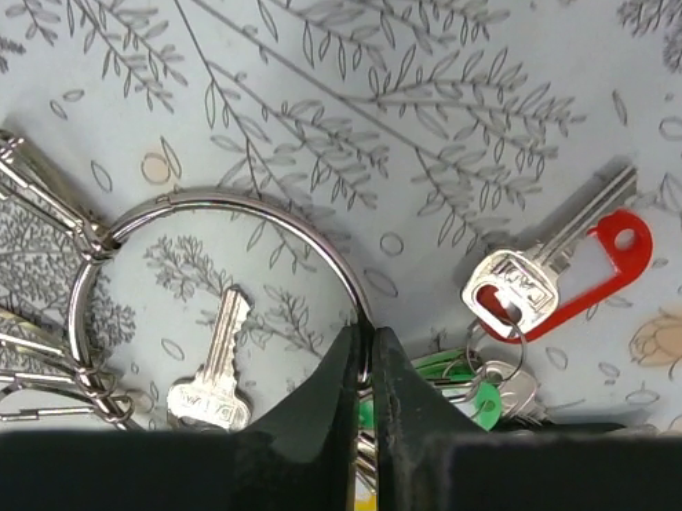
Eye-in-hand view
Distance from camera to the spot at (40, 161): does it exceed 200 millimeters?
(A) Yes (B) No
B
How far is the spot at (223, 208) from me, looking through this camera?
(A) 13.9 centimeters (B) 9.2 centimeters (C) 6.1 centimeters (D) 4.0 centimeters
A
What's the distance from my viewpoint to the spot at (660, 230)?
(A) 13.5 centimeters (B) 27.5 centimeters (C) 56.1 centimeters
A
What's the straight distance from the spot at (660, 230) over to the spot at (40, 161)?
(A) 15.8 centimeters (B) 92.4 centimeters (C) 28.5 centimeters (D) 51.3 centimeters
A
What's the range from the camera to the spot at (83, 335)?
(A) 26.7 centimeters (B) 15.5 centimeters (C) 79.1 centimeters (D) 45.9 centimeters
B
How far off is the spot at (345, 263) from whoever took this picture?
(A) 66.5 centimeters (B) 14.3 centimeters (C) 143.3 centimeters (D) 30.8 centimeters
B
